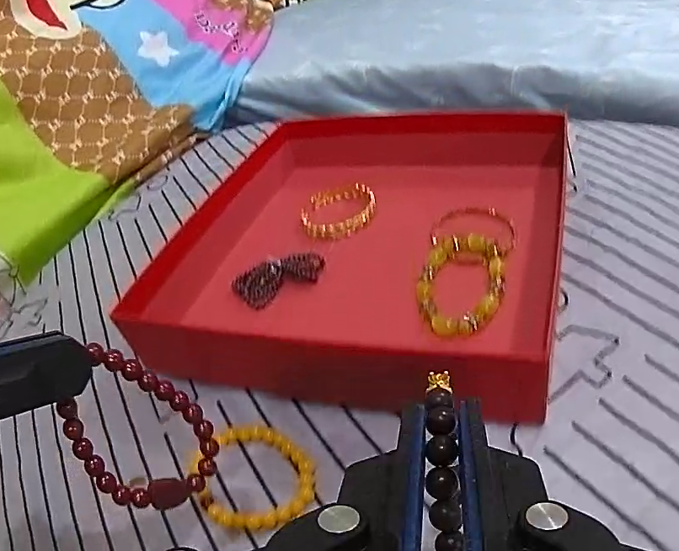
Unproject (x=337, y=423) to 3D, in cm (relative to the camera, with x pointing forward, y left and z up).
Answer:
(25.0, 0.2, -7.2)

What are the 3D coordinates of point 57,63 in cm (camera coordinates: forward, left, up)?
(51.5, 34.3, 24.4)

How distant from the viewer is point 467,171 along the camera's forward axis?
396 mm

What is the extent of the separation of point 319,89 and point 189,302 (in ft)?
1.14

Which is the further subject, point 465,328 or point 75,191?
point 75,191

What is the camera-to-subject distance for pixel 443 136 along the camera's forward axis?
0.39m

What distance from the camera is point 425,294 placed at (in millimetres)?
295

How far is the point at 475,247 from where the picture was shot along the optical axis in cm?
31.7

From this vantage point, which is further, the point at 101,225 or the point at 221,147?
the point at 221,147

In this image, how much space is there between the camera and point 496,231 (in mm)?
330

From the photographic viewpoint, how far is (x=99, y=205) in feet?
1.71

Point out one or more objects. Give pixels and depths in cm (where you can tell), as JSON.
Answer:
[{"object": "yellow bead bracelet", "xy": [260, 477]}, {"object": "gold bangle", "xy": [340, 211]}, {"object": "light blue quilt", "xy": [610, 60], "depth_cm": 46.0}, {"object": "tray", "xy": [340, 355], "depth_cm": 22.2}]

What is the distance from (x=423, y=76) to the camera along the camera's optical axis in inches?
21.00

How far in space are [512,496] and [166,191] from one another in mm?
499

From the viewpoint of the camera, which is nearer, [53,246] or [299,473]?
[299,473]

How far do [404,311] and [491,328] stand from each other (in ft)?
0.17

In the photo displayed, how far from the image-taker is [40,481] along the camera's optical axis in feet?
0.88

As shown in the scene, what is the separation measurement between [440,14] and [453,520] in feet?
2.45
